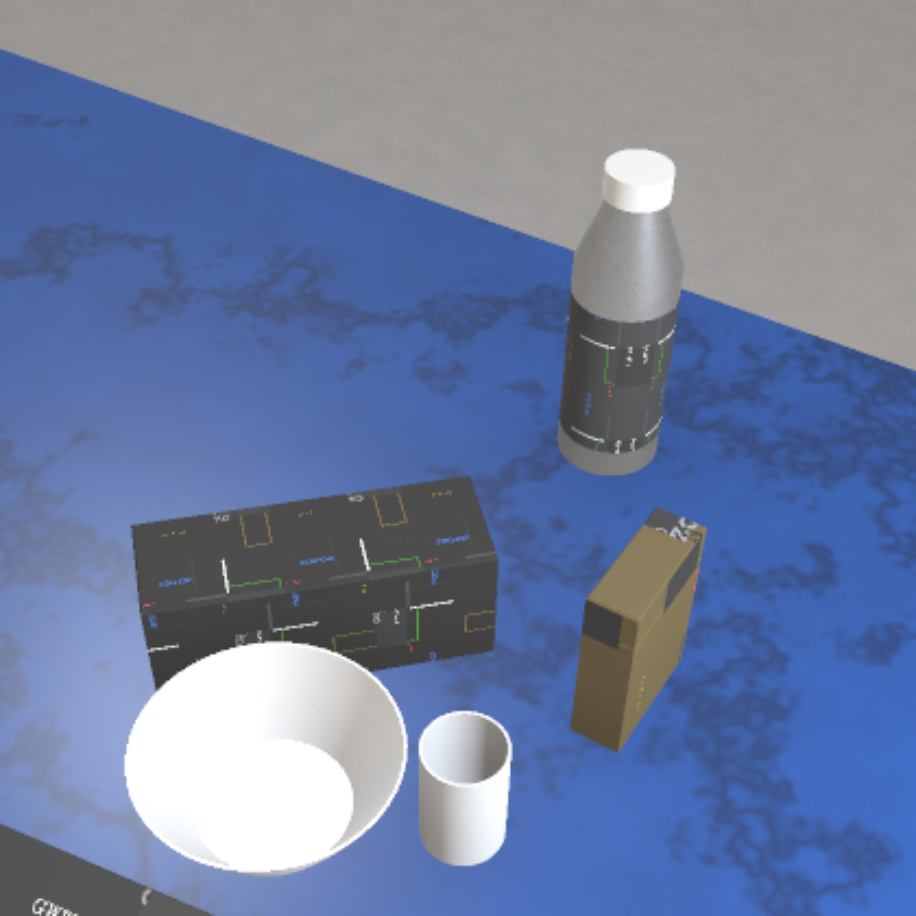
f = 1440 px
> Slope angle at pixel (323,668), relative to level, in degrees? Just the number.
62
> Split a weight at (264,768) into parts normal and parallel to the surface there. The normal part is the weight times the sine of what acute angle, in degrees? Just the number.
90
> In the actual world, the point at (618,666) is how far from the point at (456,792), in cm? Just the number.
8.3
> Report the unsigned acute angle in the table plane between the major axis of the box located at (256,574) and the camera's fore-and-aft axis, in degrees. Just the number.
76
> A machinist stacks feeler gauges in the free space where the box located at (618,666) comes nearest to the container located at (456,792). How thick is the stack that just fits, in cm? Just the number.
4.8
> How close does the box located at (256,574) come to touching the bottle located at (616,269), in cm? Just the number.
8.8
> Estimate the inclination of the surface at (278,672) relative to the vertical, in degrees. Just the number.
29
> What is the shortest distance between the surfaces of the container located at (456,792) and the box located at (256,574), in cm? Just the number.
6.7
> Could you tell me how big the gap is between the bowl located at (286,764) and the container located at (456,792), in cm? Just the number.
0.5
